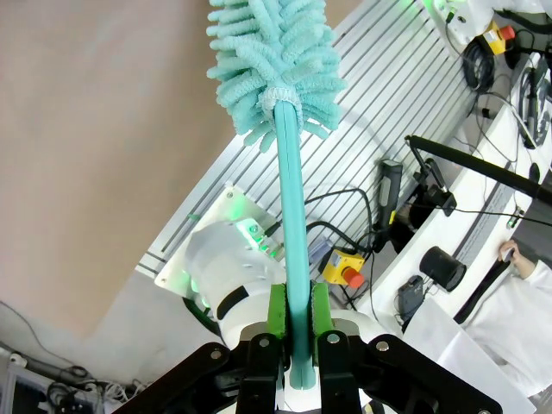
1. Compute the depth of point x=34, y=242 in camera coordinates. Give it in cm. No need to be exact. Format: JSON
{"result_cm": 31}
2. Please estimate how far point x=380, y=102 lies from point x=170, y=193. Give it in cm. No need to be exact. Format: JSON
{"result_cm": 47}
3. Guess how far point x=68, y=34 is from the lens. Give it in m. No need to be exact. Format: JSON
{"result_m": 0.24}
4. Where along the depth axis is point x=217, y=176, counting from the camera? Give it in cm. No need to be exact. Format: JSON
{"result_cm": 54}
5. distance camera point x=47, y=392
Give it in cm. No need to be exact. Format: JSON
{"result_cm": 110}
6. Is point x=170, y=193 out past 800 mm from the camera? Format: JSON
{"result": false}
